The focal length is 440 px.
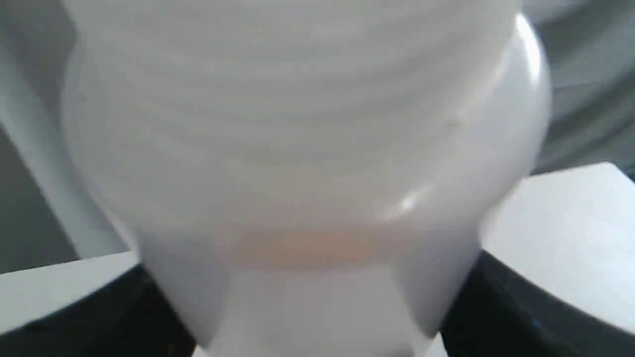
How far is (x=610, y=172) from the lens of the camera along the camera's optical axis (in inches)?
23.53

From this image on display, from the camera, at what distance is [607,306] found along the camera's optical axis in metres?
0.449

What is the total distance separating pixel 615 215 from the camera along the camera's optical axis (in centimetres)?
54.1

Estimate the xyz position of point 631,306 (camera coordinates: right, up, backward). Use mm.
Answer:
(316, -140, -446)

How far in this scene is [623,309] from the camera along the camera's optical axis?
44.5 cm

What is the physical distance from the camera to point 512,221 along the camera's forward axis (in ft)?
1.788

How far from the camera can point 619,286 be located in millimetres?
466

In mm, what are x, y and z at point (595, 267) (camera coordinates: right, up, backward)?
(303, -109, -487)

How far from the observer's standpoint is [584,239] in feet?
1.694

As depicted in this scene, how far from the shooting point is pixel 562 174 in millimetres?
600

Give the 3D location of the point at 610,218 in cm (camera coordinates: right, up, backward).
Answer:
(35.3, -6.2, -53.8)

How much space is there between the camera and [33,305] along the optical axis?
0.487 metres
